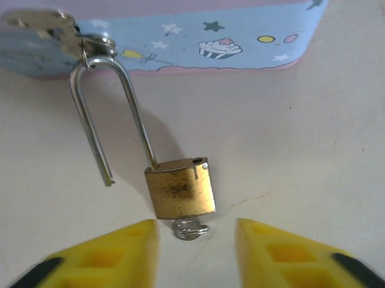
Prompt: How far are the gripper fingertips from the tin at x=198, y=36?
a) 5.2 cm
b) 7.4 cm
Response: b) 7.4 cm

